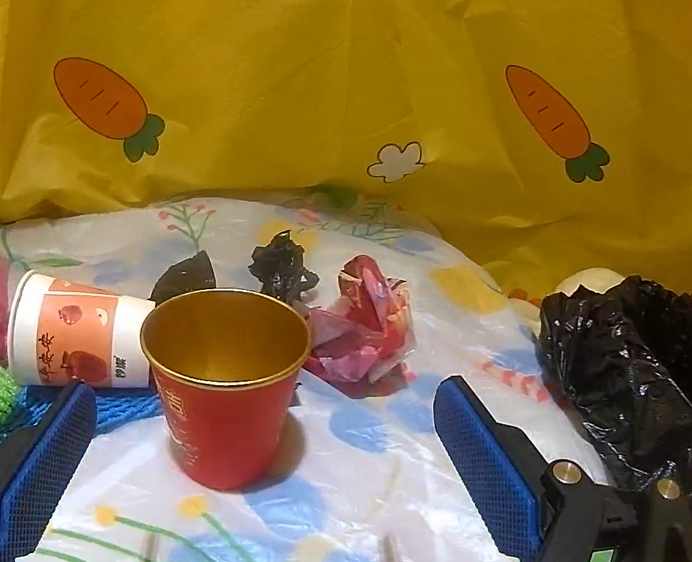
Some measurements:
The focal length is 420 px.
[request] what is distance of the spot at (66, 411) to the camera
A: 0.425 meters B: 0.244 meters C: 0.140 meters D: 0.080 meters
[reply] D
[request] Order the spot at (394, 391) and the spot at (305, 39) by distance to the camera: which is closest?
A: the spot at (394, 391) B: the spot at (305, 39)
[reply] A
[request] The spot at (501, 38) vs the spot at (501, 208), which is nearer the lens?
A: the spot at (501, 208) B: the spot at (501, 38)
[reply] B
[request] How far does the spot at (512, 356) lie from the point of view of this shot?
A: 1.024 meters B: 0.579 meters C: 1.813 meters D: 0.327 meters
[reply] D
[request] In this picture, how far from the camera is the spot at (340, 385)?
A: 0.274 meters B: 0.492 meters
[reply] A
